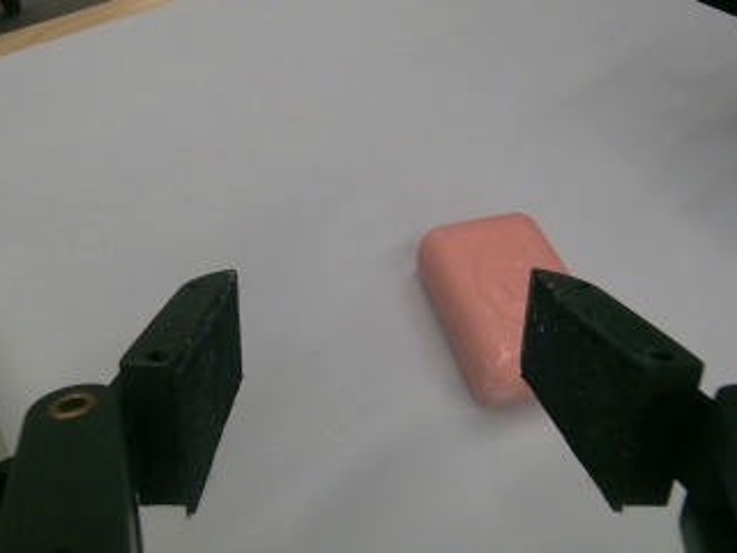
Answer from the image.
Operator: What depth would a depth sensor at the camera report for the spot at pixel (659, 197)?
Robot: 11 inches.
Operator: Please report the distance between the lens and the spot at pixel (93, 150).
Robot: 11 inches.
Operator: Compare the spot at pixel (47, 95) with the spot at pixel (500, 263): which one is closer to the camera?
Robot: The spot at pixel (500, 263).
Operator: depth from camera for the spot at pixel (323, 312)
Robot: 9 inches.
